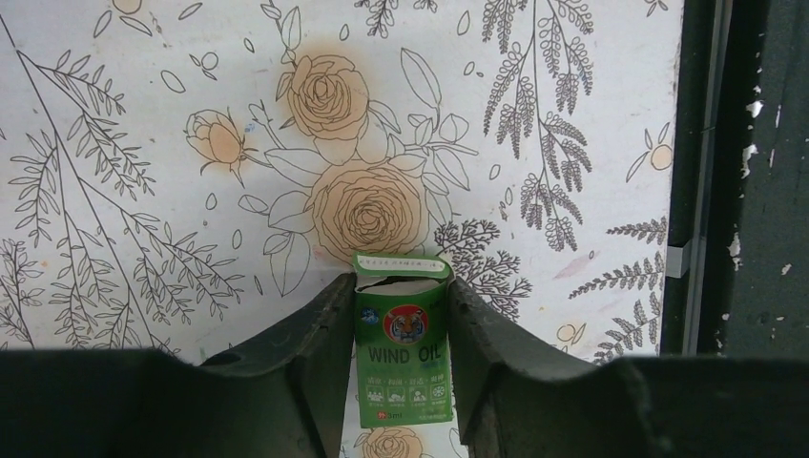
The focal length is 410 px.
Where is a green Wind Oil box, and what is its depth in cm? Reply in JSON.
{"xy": [400, 307], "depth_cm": 13.1}
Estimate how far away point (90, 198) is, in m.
0.140
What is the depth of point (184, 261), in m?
0.148
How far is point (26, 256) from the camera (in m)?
0.146
